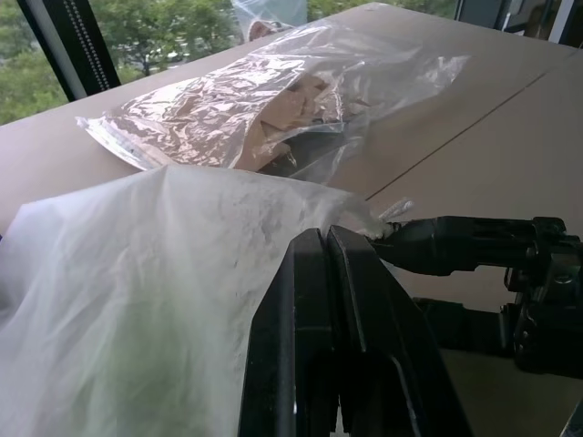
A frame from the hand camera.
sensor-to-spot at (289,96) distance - 13.6 inches
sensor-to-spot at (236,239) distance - 4.7 inches
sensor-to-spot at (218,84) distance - 15.2 inches
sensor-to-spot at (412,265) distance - 5.8 inches
